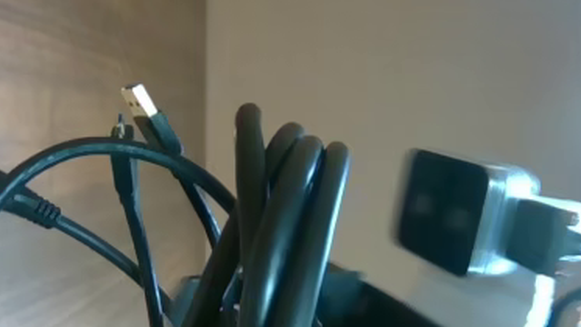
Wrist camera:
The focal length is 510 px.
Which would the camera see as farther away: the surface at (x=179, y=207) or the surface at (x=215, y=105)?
surface at (x=215, y=105)
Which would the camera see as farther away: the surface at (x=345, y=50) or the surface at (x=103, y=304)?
surface at (x=345, y=50)
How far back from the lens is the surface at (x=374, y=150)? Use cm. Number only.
87.5
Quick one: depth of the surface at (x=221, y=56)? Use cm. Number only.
88.9
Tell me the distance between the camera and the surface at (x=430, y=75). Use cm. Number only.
85.6
